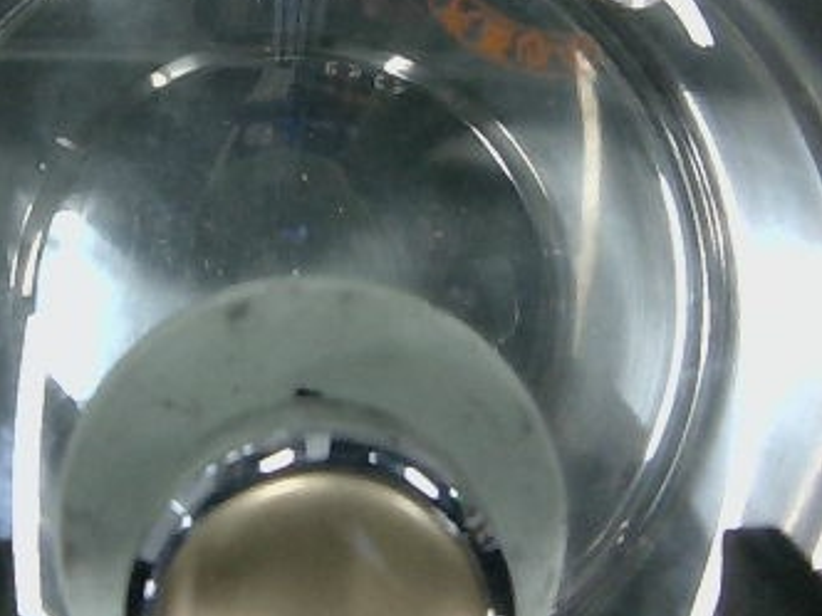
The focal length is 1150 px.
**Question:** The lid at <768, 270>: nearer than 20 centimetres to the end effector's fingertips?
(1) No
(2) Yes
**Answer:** (2) Yes

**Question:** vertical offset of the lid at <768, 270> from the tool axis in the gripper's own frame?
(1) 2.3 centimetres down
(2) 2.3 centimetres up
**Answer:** (2) 2.3 centimetres up

